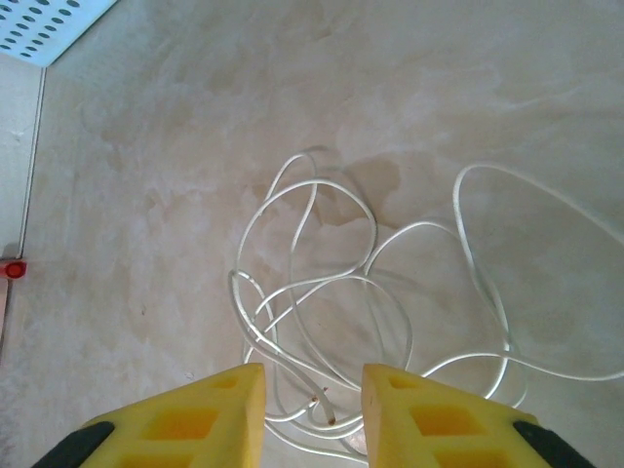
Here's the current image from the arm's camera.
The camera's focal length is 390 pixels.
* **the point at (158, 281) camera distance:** 22.5 centimetres
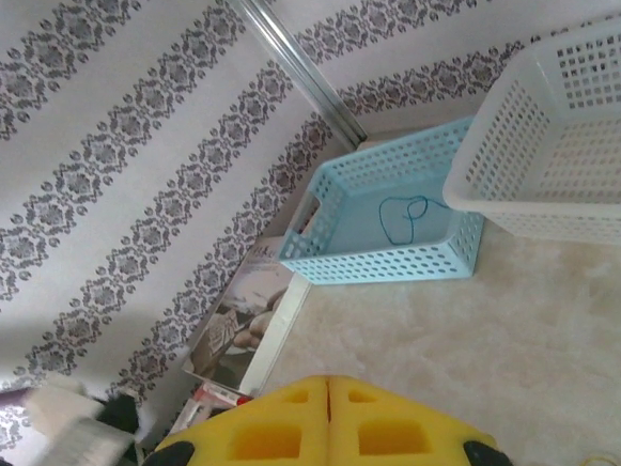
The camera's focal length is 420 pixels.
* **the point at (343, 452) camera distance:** 6.1 centimetres
